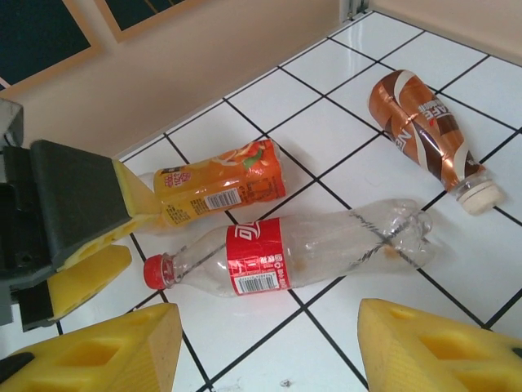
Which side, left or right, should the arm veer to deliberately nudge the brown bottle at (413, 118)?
Right.
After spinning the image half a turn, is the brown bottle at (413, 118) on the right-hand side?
No.
